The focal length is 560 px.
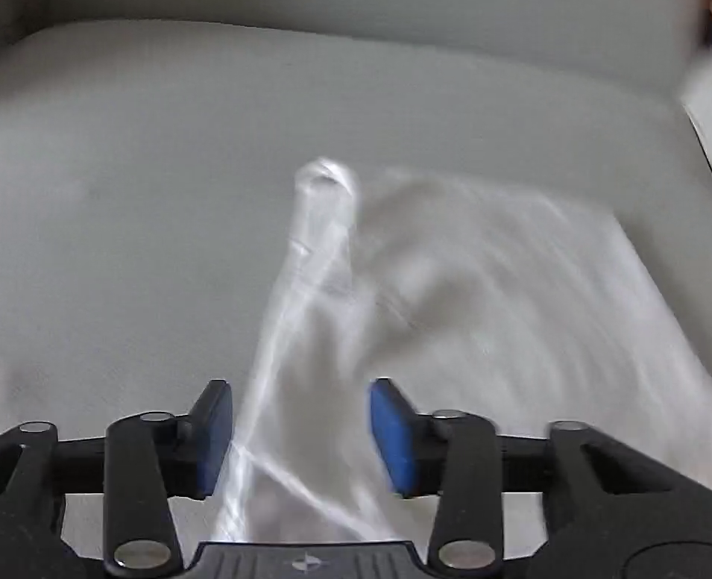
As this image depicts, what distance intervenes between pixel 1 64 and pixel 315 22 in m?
0.275

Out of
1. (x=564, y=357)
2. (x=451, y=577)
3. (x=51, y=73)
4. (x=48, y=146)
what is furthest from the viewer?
(x=51, y=73)

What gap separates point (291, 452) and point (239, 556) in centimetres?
11.6

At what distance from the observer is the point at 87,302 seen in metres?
0.207

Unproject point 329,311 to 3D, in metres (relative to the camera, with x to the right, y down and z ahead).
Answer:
(-0.011, 0.009, 0.223)

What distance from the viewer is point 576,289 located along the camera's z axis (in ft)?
0.847

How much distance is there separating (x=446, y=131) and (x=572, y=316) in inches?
6.27

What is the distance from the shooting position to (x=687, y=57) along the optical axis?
0.487 meters

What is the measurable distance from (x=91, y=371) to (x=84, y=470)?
11.4cm

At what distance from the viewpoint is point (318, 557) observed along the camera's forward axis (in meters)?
0.062

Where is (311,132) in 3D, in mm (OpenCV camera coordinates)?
(-26, -93, 319)

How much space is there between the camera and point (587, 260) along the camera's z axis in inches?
10.85

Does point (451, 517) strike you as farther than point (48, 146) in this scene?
No

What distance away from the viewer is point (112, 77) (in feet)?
1.116

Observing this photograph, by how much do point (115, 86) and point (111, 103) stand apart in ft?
0.078

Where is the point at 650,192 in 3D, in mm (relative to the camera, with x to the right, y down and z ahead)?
(204, -63, 339)

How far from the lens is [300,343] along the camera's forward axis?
0.209m

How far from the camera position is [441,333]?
22.5 cm

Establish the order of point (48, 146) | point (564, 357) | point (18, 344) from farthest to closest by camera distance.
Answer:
point (48, 146) → point (564, 357) → point (18, 344)

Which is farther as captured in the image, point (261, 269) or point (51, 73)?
point (51, 73)

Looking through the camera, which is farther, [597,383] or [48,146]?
[48,146]

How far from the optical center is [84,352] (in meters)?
0.191

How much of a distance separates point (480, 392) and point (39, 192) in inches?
9.28
